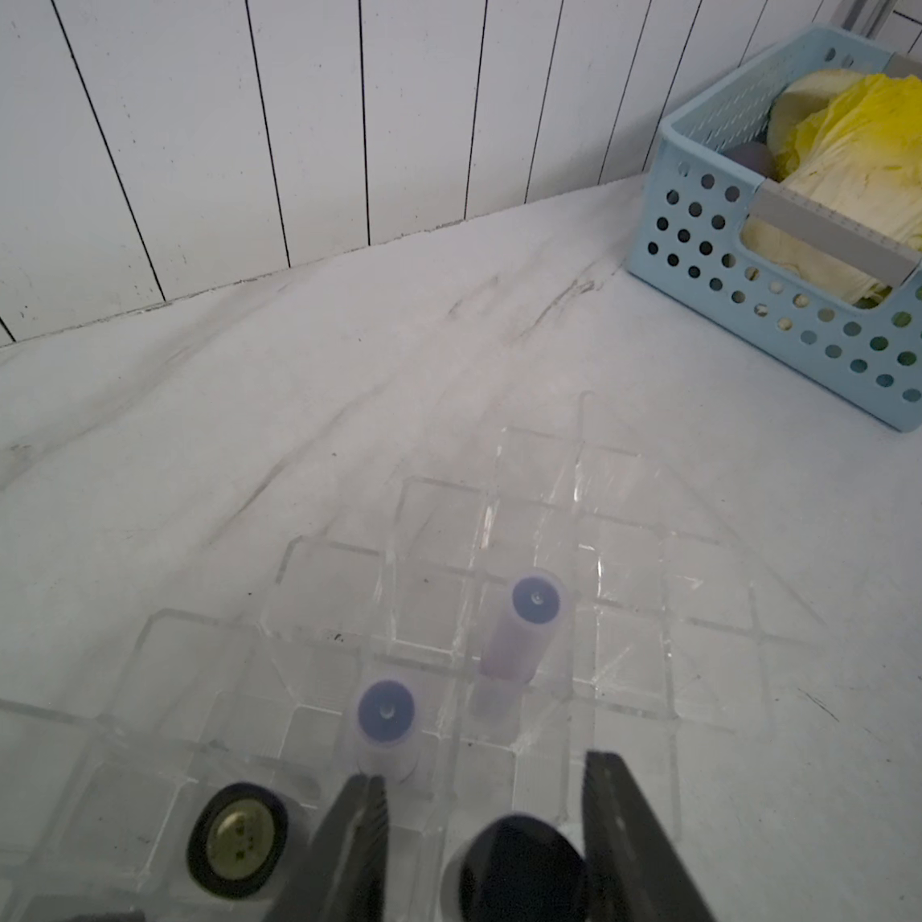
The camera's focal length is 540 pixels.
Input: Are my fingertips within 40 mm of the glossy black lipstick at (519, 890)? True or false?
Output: True
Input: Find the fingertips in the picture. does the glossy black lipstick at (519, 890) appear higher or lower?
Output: Lower
